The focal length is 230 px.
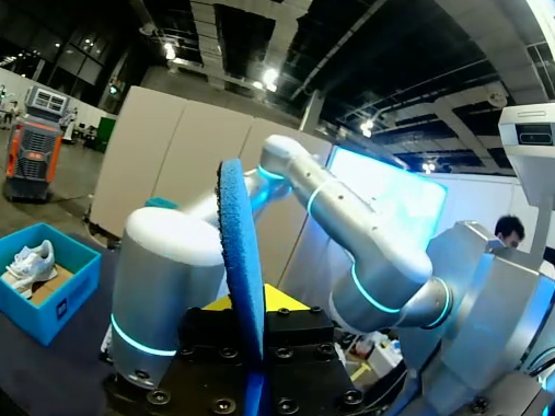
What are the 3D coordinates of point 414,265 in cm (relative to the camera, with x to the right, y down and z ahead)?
(21.3, 9.0, 30.6)

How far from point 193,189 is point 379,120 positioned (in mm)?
5927

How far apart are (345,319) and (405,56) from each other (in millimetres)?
4886

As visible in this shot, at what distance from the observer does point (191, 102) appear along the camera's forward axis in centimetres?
213.2

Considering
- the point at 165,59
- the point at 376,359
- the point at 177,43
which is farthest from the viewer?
the point at 165,59

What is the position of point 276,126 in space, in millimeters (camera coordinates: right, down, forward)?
(-3, -785, 2140)

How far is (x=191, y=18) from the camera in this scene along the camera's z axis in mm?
3950

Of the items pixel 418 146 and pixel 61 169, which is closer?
pixel 61 169

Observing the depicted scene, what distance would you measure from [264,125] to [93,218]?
7.631 ft

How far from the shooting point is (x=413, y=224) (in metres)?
1.652

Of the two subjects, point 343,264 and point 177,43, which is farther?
point 177,43

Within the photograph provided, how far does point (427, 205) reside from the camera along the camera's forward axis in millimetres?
1586

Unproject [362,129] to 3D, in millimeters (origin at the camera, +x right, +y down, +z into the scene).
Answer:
(2753, -2438, 6716)

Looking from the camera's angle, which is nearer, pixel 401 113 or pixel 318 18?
pixel 318 18

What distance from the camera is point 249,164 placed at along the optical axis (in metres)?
2.183

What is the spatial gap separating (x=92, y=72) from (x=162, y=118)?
221.10 inches

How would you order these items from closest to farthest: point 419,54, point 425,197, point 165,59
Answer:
point 425,197, point 419,54, point 165,59

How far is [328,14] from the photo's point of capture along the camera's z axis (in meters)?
3.122

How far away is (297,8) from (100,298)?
4.644m

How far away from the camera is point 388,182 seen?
1.753 m

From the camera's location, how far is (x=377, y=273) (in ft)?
1.069

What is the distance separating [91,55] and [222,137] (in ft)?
20.325

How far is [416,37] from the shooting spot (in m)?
2.683
